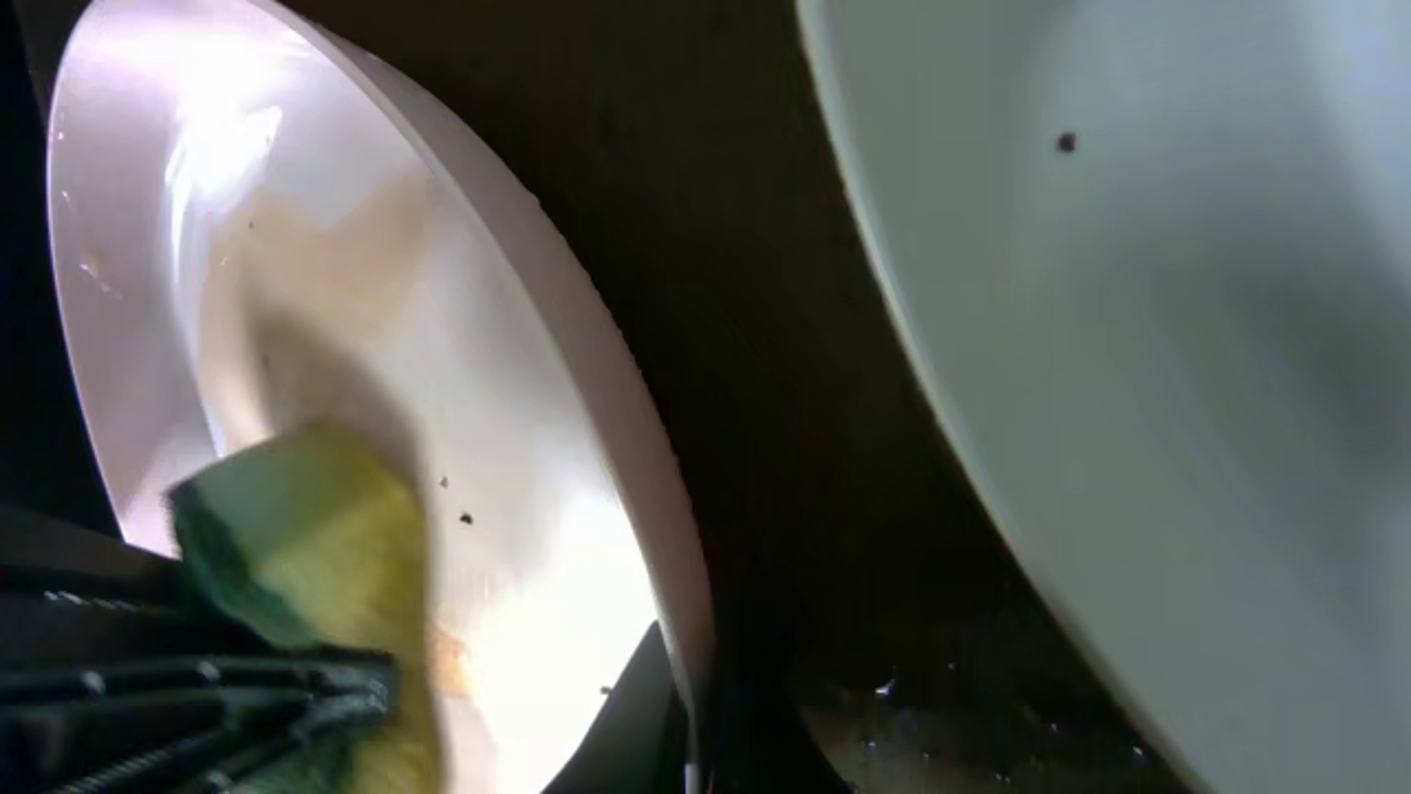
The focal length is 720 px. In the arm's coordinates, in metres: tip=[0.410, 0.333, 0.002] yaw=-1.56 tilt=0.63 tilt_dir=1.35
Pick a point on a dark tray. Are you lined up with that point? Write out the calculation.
Dark tray: at (770, 331)
Where the gripper would land if it went straight down: (739, 620)
Error right in the image ≈ 0.003 m
Error up in the image ≈ 0.043 m
Image right, in the arm's axes = (cos(yaw), sin(yaw)) = (cos(-1.56), sin(-1.56)) = (0.011, -1.000)
Image up, in the arm's axes = (-sin(yaw), cos(yaw)) = (1.000, 0.011)
Move = error right · image right + error up · image up = 0.003 · (0.011, -1.000) + 0.043 · (1.000, 0.011) = (0.043, -0.003) m
Target = tip + move = (0.410, 0.333) + (0.043, -0.003) = (0.453, 0.330) m
Distance to move = √(0.043² + (-0.003)²) = 0.043 m
Lined up (within 0.02 m)? 0.043 ≥ 0.02, so no
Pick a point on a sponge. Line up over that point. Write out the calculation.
Sponge: at (309, 550)
Where the gripper would land if it went straight down: (739, 620)
Error right in the image ≈ -0.079 m
Error up in the image ≈ -0.004 m
Image right, in the arm's axes = (cos(yaw), sin(yaw)) = (cos(-1.56), sin(-1.56)) = (0.011, -1.000)
Image up, in the arm's axes = (-sin(yaw), cos(yaw)) = (1.000, 0.011)
Move = error right · image right + error up · image up = -0.079 · (0.011, -1.000) + (-0.004) · (1.000, 0.011) = (-0.005, 0.079) m
Target = tip + move = (0.410, 0.333) + (-0.005, 0.079) = (0.405, 0.412) m
Distance to move = √((-0.005)² + 0.079²) = 0.079 m
Lined up to begin with (within 0.02 m)? 0.079 ≥ 0.02, so no
